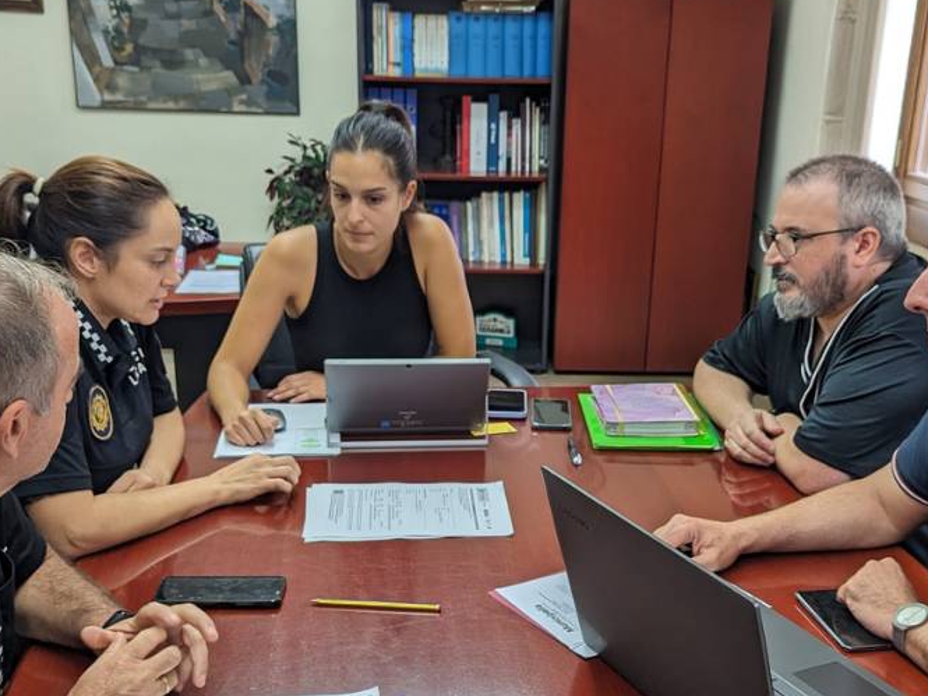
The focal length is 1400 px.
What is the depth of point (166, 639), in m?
1.332
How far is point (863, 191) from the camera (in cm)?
203.6
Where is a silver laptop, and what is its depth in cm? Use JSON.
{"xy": [737, 666], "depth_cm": 114.8}
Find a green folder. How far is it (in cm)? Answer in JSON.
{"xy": [645, 444], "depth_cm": 199.6}
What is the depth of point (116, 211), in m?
1.774
